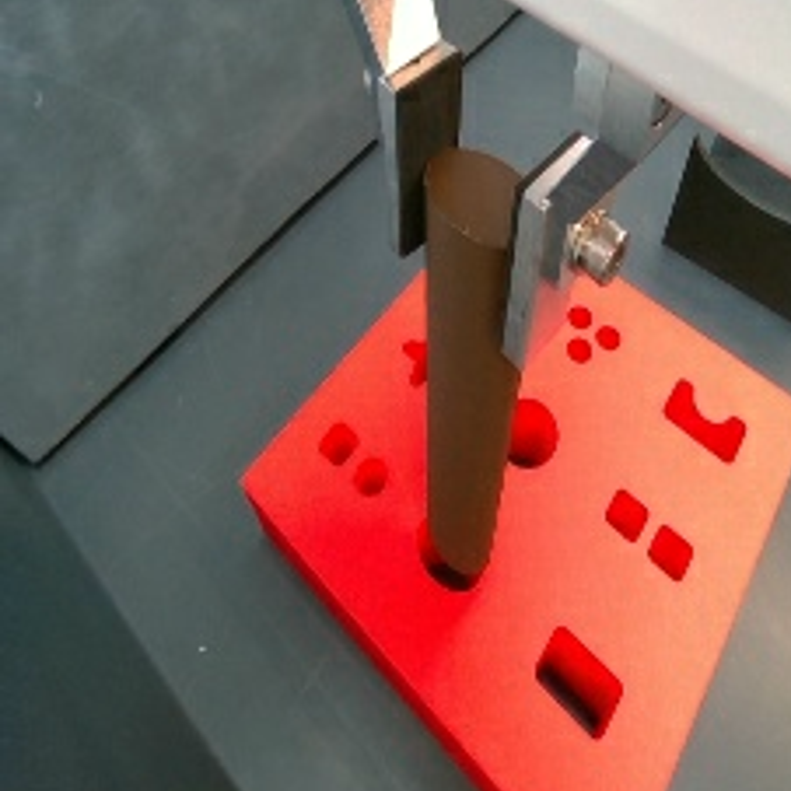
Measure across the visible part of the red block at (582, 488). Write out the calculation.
Physical size ≈ 23.2 cm
Edge pixels: (408, 696), (708, 340)
Size in pixels = √((708 − 408)² + (696 − 340)²) = 466 px
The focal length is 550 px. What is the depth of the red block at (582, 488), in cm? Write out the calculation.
Depth = focal length × physical size ÷ size in pixels = 550 × 23.2 ÷ 466 = 27.4 cm
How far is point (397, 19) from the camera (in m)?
0.13
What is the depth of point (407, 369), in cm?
32.6
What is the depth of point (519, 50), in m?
0.57
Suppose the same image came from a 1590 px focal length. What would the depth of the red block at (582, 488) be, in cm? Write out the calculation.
Depth = focal length × physical size ÷ size in pixels = 1590 × 23.2 ÷ 466 = 79.2 cm
